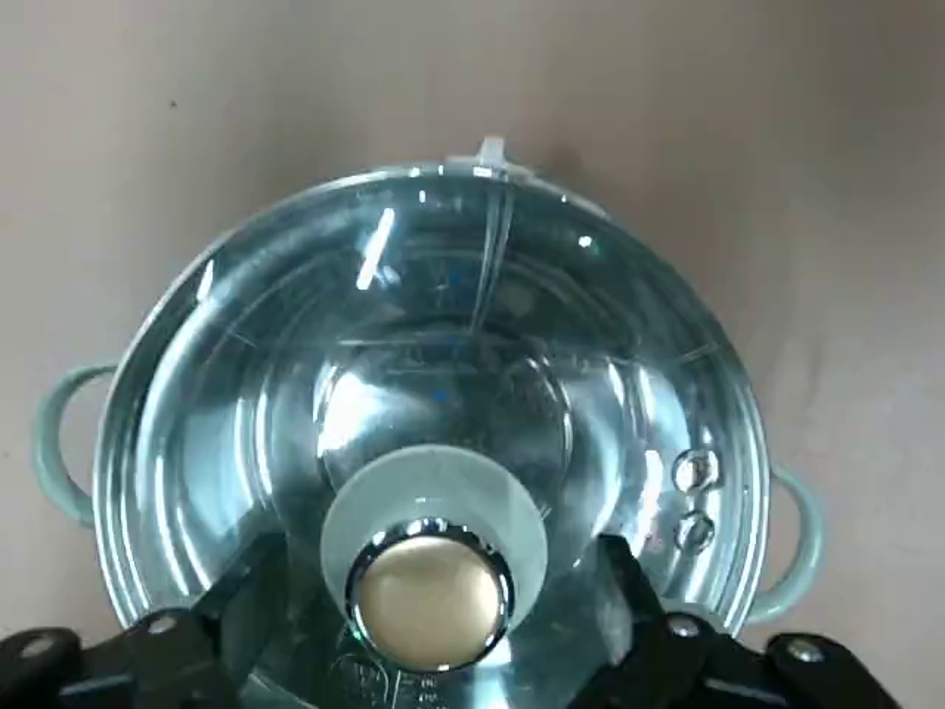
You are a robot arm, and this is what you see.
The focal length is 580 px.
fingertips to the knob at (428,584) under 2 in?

yes

